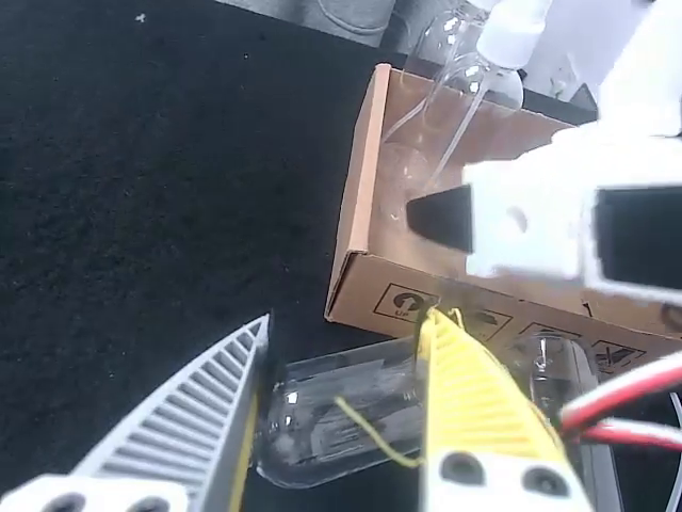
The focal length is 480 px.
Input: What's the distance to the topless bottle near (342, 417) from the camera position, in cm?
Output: 16.3 cm.
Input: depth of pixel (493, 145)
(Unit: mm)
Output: 326 mm.
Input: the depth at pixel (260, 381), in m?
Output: 0.112 m.
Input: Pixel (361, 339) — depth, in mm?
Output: 228 mm.
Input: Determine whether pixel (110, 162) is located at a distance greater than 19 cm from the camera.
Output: Yes.
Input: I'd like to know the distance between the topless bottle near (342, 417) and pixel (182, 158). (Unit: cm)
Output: 17.9 cm.
